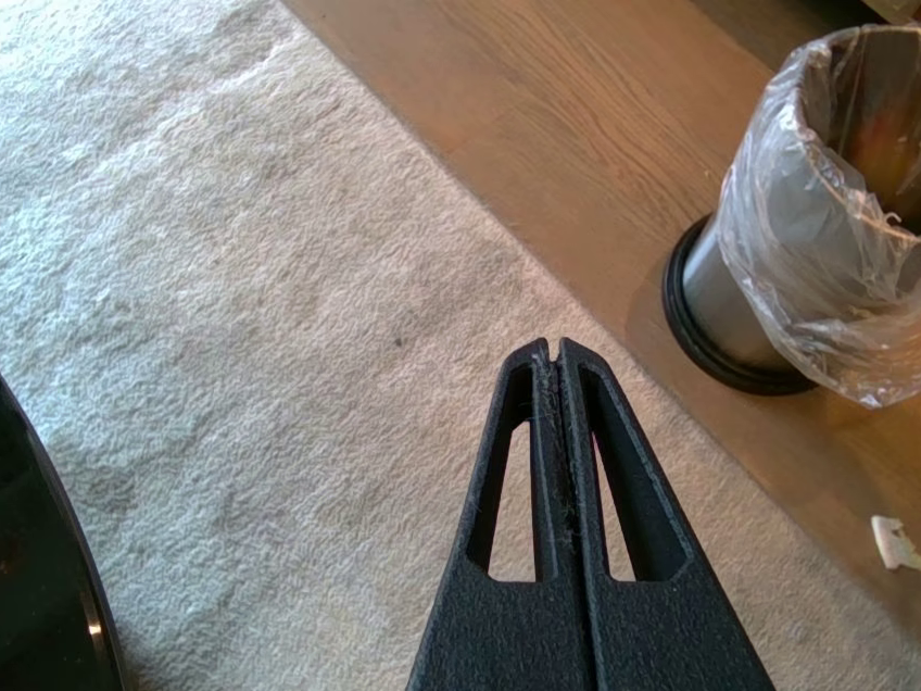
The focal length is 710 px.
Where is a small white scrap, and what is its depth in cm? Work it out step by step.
Location: (899, 555)
Opposite edges: (875, 515), (907, 566)
Span in pixels = sqrt((907 - 875)^2 + (566 - 515)^2) = 60 px
Physical span ≈ 6.0 cm
Depth = focal length * physical span / span in pixels = 710 * 6.0 / 60 = 71.0 cm
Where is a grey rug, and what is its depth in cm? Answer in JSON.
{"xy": [248, 300], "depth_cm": 80.3}
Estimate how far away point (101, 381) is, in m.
0.766
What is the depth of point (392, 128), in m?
0.885
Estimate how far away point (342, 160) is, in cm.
86.7
